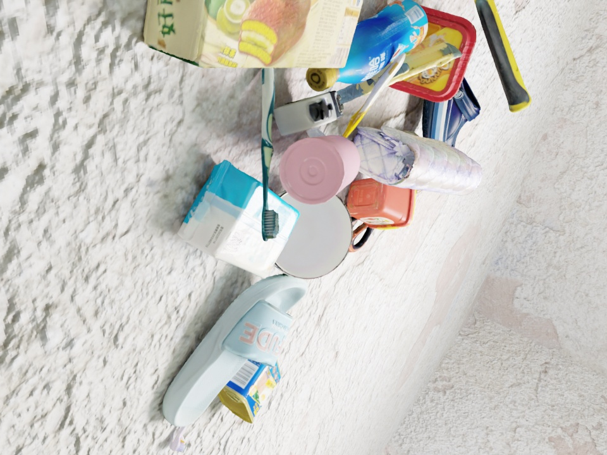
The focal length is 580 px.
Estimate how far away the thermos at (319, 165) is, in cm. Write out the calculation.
Opposite edges: (278, 167), (359, 167)
True span across the view ≈ 9.1 cm
Span in pixels = 359 - 278 = 81 px
Depth = focal length × true span / span in pixels = 580 × 9.1 / 81 = 65.2 cm
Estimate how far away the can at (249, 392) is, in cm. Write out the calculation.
Opposite edges: (277, 362), (241, 418)
True span across the view ≈ 9.7 cm
Span in pixels = √((277 - 241)² + (418 - 362)²) = 67 px
Depth = focal length × true span / span in pixels = 580 × 9.7 / 67 = 84.0 cm
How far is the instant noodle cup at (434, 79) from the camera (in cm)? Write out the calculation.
Opposite edges: (454, 15), (421, 98)
True span across the view ≈ 13.0 cm
Span in pixels = √((454 - 421)² + (98 - 15)²) = 89 px
Depth = focal length × true span / span in pixels = 580 × 13.0 / 89 = 84.7 cm
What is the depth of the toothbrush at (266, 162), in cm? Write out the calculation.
Opposite edges: (270, 68), (269, 240)
True span across the view ≈ 16.9 cm
Span in pixels = √((270 - 269)² + (240 - 68)²) = 172 px
Depth = focal length × true span / span in pixels = 580 × 16.9 / 172 = 57.0 cm
